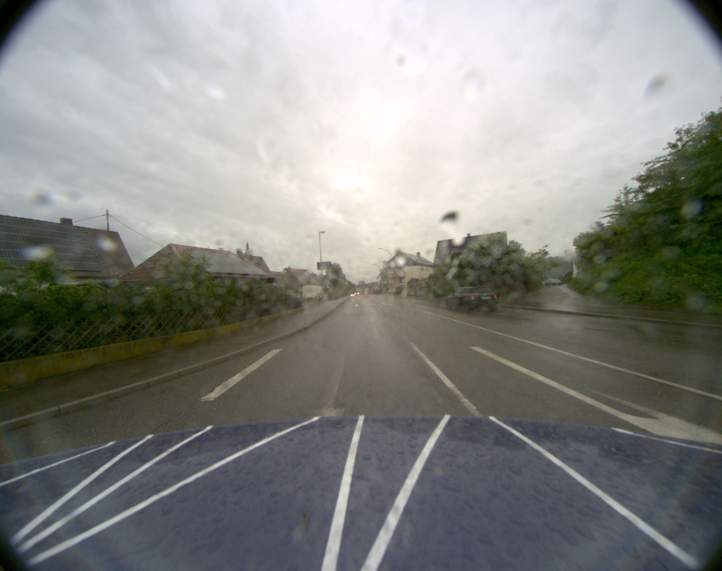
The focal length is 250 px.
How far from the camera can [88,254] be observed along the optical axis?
22120mm

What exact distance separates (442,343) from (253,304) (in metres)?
7.74

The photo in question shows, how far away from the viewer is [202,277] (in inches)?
474

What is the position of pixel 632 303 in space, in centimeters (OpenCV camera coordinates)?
(1308, 72, 1228)

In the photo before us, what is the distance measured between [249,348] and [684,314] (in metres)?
16.1

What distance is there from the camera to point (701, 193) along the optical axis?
10.7 m

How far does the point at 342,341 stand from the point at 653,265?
56.0ft

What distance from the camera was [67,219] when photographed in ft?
74.5

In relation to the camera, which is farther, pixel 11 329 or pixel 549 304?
pixel 549 304

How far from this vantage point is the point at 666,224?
13796 mm

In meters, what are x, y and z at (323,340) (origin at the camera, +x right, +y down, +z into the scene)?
(-1.24, 1.68, 8.10)

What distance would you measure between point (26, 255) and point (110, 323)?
23.4 meters

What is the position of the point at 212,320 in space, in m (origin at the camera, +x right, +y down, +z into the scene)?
(-4.97, 1.08, 8.44)

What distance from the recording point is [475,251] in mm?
20797

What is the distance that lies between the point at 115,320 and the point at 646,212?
22.3 metres

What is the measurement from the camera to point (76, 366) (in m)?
5.11

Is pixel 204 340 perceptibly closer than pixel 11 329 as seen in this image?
No

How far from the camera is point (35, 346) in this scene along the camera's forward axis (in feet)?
15.5

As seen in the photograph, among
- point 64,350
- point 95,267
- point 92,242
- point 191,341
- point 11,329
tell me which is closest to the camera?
point 11,329

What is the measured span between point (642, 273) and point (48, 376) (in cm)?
2263

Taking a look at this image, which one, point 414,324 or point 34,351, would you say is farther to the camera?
point 414,324

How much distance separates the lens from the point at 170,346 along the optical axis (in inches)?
265

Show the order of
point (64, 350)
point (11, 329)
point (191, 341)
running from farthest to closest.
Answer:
point (191, 341) → point (64, 350) → point (11, 329)
